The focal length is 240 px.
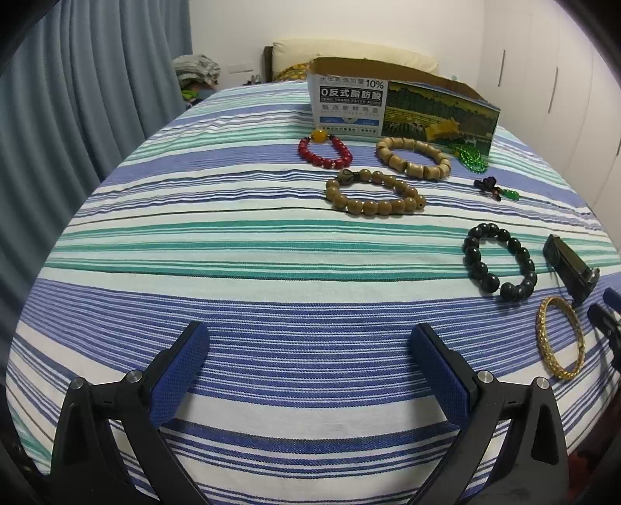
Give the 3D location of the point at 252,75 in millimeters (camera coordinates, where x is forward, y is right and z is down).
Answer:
(1910, -582, -1881)

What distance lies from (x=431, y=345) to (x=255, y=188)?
0.565 ft

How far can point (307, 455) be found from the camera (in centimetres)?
7.4

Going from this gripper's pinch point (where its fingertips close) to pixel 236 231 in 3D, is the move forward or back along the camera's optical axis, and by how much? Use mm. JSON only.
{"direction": "forward", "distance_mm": 30}

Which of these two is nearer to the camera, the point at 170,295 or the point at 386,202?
the point at 170,295

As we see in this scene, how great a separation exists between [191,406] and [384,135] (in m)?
0.336

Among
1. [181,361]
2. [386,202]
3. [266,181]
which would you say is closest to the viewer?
[181,361]

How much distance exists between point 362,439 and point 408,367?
41mm

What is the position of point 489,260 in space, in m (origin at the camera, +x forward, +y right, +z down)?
(0.141, 0.134, 0.002)

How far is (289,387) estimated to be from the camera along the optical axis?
95 millimetres

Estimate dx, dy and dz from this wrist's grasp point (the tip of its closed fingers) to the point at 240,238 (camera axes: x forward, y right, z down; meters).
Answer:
(0.025, -0.046, -0.047)

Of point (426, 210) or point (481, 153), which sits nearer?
point (426, 210)

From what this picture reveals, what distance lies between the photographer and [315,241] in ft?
0.500

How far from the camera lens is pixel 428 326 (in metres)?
0.098

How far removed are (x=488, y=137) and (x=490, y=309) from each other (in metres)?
0.294

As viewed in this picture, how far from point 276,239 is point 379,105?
0.225m

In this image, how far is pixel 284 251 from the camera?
147 mm

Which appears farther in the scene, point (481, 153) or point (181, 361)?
point (481, 153)

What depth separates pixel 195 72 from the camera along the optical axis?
1.499 metres

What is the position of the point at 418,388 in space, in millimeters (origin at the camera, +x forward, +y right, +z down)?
(91, 51, 61)

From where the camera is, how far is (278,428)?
0.082 meters

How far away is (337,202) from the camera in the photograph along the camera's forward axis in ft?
0.563

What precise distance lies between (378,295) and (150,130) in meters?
1.839

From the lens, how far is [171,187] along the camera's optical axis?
0.203m

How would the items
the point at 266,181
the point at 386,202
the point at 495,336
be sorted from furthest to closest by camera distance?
the point at 266,181 → the point at 386,202 → the point at 495,336

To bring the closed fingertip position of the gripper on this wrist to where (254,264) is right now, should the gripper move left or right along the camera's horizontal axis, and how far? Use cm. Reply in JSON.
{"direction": "left", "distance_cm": 3.2}

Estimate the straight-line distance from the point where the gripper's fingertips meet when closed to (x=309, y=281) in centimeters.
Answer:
2.2
